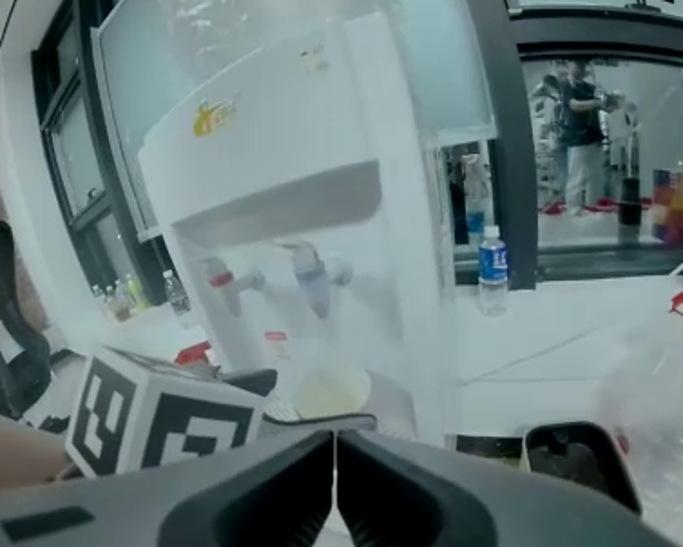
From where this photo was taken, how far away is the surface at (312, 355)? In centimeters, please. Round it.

31

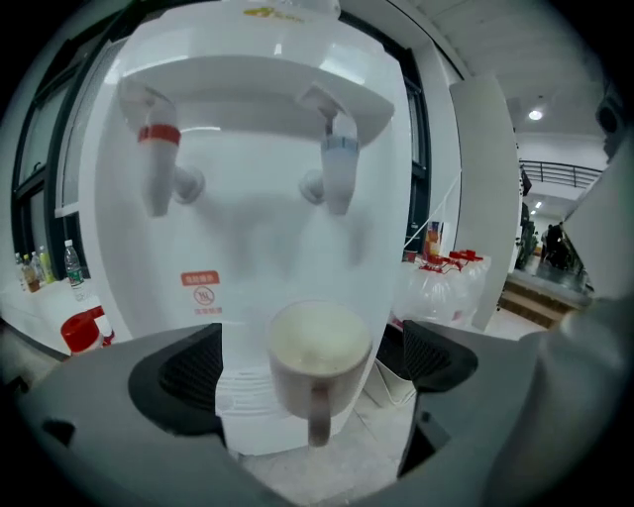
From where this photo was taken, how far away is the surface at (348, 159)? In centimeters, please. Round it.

7

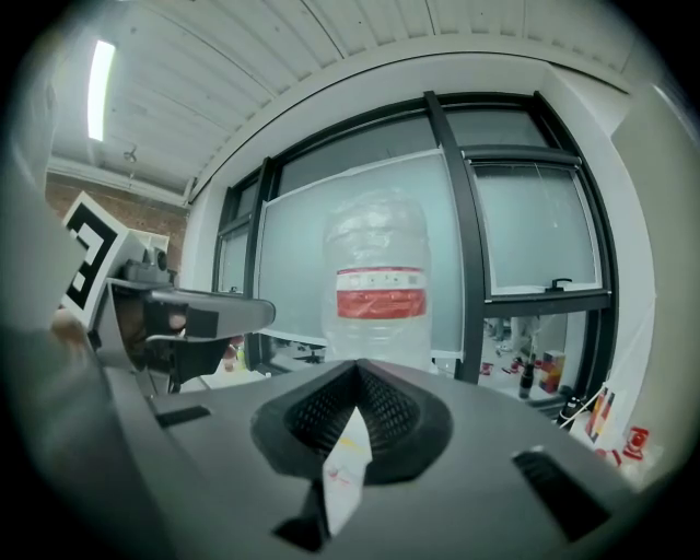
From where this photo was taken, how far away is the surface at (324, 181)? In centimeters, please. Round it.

115

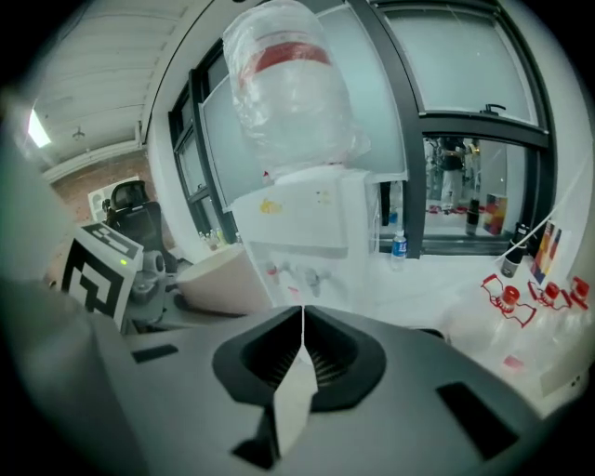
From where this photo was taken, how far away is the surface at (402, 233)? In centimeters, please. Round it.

51

